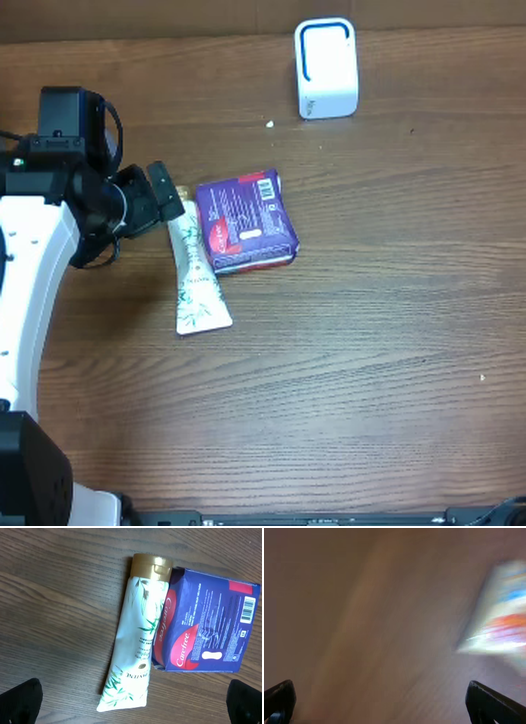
Q: Determine if the blurred colourful packet at (517, 616) is positioned left of the end effector. Answer yes or no.
A: no
Q: Going 7 cm along the direction the fingers point: short of the blurred colourful packet at (517, 616) still? Answer yes or no.
A: yes
